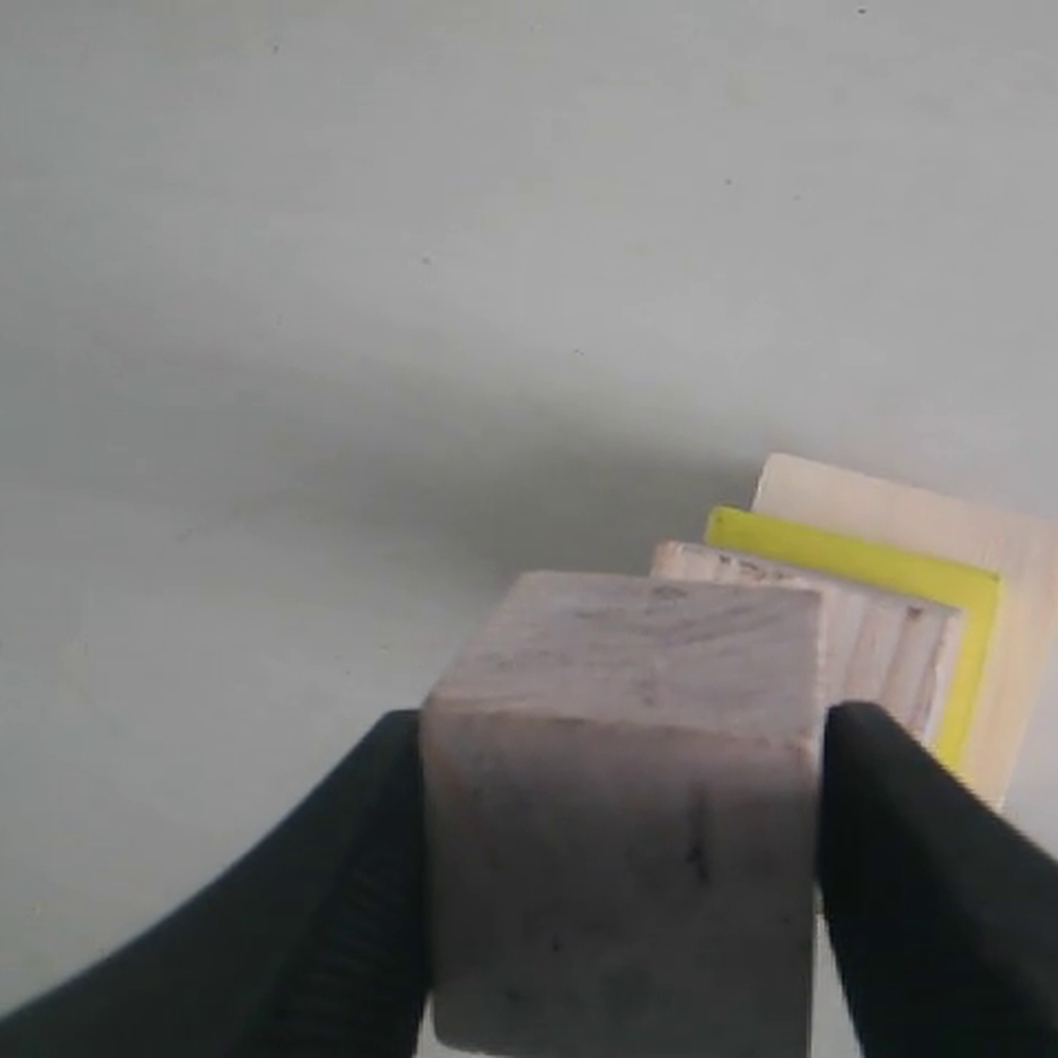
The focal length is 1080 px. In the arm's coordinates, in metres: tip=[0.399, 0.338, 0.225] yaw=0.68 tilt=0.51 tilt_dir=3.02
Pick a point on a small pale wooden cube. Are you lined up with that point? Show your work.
Small pale wooden cube: at (624, 732)
Spot straight below the gripper: (632, 792)
Gap right in the image ≈ 0.007 m
Gap up in the image ≈ 0.011 m
Image right, in the arm's axes = (cos(yaw), sin(yaw)) = (cos(0.68), sin(0.68)) = (0.778, 0.629)
Image up, in the arm's axes = (-sin(yaw), cos(yaw)) = (-0.629, 0.778)
Move = gap right * image right + gap up * image up = 0.007 * (0.778, 0.629) + 0.011 * (-0.629, 0.778) = (-0.001, 0.013) m
New position = tip + move = (0.399, 0.338) + (-0.001, 0.013) = (0.398, 0.351) m
Length of the move = sqrt((-0.001)^2 + 0.013^2) = 0.013 m
Lined up (within 0.02 m)? 0.013 < 0.02, so yes
